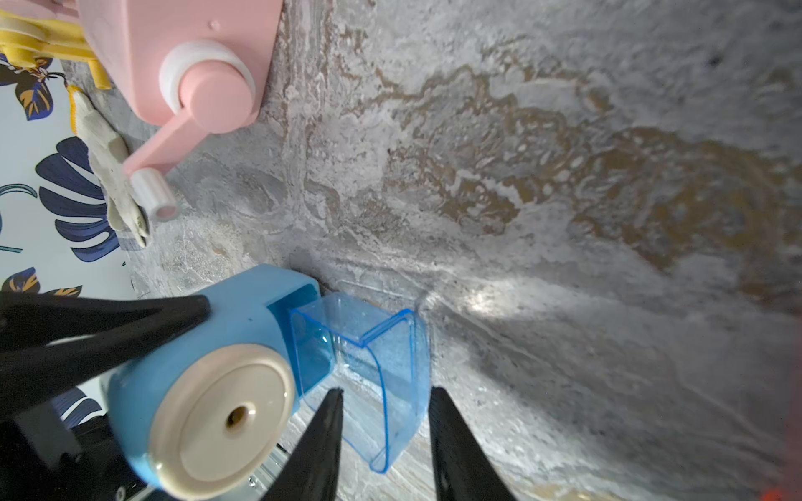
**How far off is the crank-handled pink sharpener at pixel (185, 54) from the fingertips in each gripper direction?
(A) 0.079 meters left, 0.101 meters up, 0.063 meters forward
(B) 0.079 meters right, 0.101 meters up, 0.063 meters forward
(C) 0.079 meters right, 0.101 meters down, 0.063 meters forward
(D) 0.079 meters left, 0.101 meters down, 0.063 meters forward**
A

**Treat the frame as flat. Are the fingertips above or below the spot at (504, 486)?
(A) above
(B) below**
A

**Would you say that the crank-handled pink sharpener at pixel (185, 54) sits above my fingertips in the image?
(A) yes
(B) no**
A

